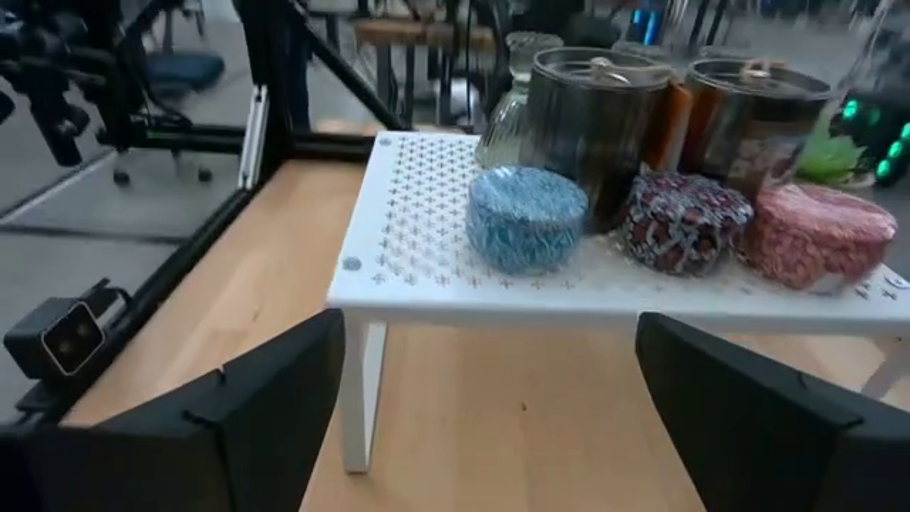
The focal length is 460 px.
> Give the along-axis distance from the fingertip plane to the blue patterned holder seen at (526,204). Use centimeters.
12.6 cm
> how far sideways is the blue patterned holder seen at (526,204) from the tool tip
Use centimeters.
right: 2.6 cm
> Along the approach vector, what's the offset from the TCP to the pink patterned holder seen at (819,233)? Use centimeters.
11.6 cm
